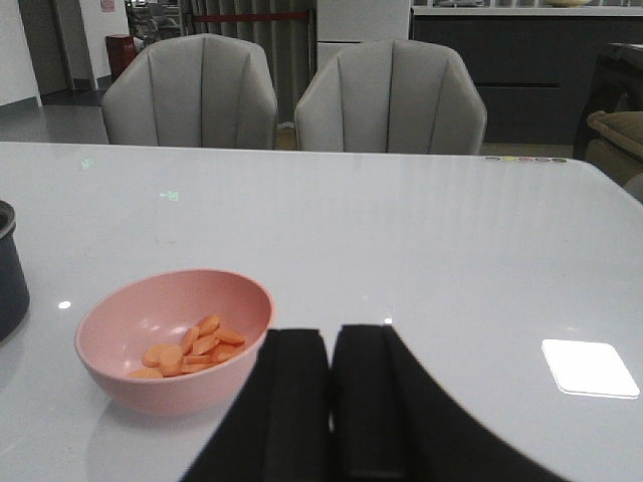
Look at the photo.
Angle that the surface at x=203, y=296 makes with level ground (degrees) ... 67
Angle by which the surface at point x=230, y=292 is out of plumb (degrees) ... 18
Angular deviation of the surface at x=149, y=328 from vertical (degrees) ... 32
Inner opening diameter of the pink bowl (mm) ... 124
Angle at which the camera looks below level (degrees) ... 27
